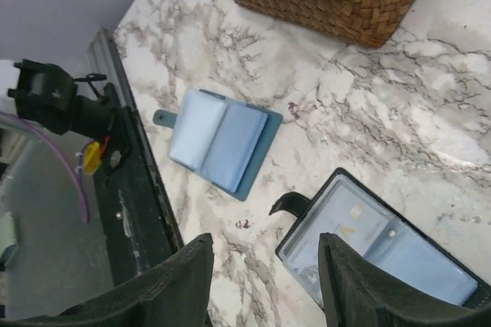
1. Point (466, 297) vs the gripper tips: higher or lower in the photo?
lower
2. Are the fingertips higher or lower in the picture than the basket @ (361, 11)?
lower
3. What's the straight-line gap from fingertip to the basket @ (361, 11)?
230mm
